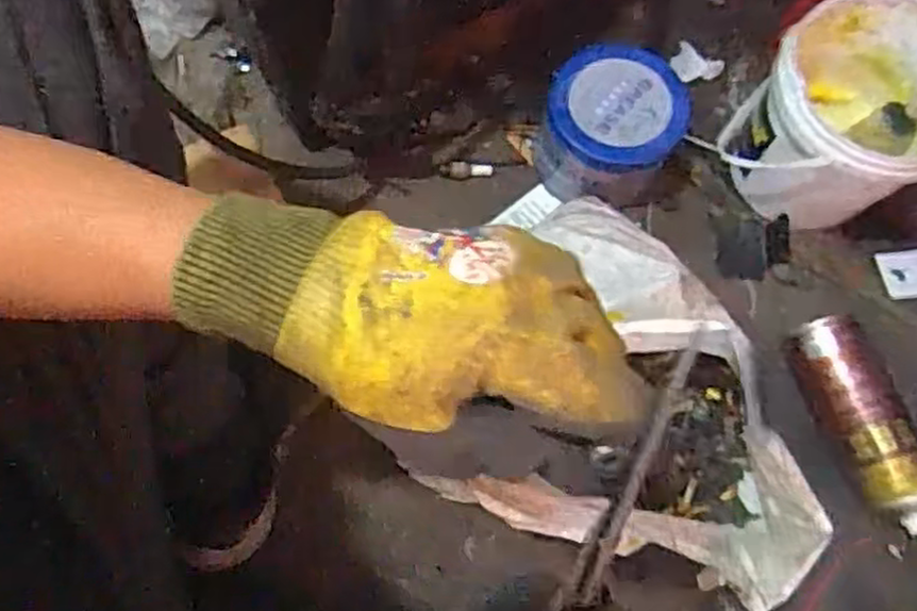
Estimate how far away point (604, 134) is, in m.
0.696
